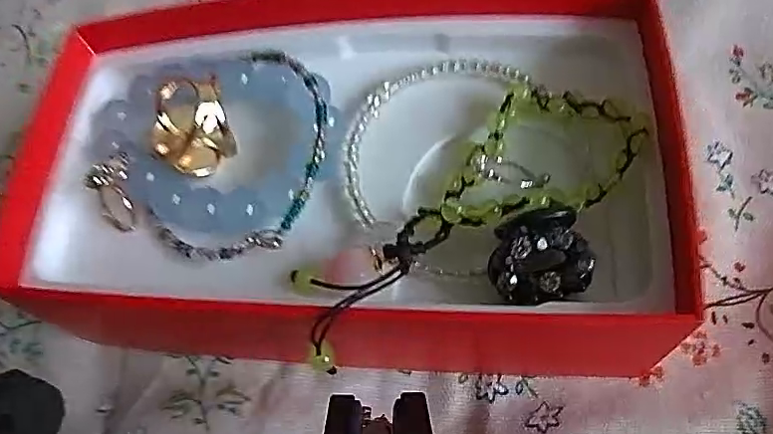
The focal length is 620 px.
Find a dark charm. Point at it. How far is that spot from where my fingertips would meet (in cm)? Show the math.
Where the fingertips would meet: at (384, 426), depth ≈ 12.9 cm
Dark charm: at (539, 263), depth ≈ 13.0 cm
Forward = object depth - fingertip depth = 13.0 - 12.9 = 0.1 cm
Right of the fingertips ≈ 3.3 cm
Down from the fingertips ≈ -3.5 cm
Total distance = √(forward² + right² + down²) = √(0.1² + 3.3² + (-3.5)²) = 4.8 cm
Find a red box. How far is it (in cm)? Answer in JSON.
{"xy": [135, 318], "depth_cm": 14.6}
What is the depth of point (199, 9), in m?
0.167
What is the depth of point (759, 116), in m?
0.174
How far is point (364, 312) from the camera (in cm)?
12.0
